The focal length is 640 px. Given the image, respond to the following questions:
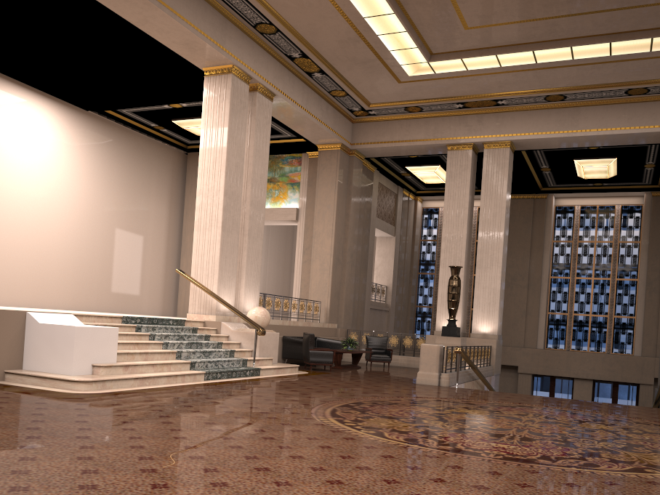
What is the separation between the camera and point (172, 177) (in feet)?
69.0

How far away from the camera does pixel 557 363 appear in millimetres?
22402

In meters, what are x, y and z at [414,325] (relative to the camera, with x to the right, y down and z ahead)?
(3.43, 3.14, 25.75)

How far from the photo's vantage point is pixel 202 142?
46.2ft

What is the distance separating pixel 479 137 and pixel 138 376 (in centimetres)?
1237

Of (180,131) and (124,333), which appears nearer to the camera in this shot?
(124,333)

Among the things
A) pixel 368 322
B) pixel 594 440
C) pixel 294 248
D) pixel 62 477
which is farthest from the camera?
pixel 294 248

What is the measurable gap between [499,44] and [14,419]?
1263 cm

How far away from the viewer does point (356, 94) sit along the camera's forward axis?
58.2 feet

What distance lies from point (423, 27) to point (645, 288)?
13282mm

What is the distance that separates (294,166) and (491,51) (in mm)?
7630

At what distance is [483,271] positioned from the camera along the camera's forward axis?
57.8 feet

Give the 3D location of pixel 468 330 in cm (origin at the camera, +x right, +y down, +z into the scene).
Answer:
(541, 323, 2482)

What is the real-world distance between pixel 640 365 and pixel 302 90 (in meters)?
14.5

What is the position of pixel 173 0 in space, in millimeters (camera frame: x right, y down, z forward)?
(-2800, -4382, 12060)

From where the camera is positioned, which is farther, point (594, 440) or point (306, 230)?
point (306, 230)

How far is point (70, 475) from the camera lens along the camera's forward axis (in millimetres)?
3920

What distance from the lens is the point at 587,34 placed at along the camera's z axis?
45.7 feet

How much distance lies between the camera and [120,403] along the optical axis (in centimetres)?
715

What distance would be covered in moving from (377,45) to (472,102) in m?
3.96

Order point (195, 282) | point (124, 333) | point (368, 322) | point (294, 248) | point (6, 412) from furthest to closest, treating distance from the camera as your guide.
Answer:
point (294, 248) → point (368, 322) → point (195, 282) → point (124, 333) → point (6, 412)

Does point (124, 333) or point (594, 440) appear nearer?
point (594, 440)

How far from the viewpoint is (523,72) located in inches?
618
